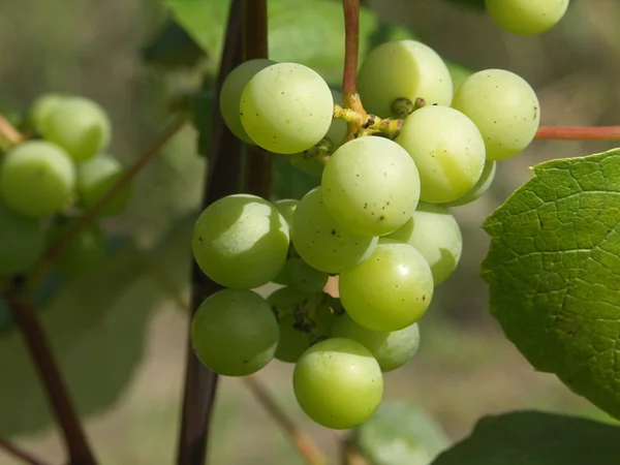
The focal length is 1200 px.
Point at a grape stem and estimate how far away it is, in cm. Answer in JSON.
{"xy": [100, 205], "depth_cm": 28.7}
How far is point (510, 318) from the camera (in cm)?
23.0
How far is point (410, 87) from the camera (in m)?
0.221
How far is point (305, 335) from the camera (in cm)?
22.3
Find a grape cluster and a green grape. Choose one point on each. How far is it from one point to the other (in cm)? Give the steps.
Grape cluster: at (350, 220), depth ~ 19.5 cm
Green grape: at (371, 186), depth ~ 19.1 cm
Offset across the image ~ 0.6 cm
Depth offset = 19.5 - 19.1 = 0.4 cm
Distance = sqrt(offset across the image**2 + depth offset**2) = sqrt(0.6**2 + 0.4**2) = 0.7 cm
